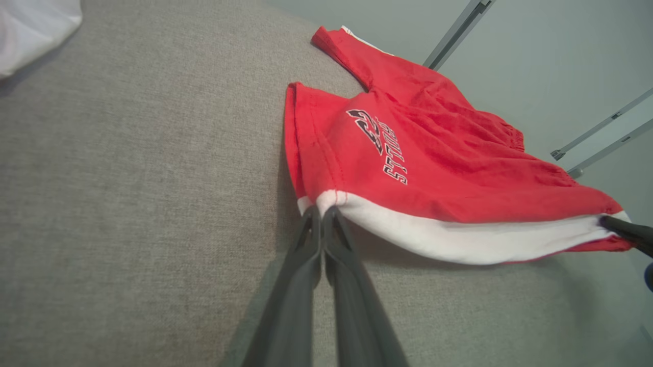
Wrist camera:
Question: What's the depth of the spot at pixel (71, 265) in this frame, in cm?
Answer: approx. 9.6 cm

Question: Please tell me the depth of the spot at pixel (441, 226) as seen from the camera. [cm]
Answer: approx. 16.4 cm

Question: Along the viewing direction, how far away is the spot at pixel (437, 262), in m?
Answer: approx. 0.187 m

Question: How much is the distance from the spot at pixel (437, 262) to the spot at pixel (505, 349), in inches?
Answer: approx. 3.5 in

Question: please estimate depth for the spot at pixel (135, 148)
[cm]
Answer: approx. 12.9 cm

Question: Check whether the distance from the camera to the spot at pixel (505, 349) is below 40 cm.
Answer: yep

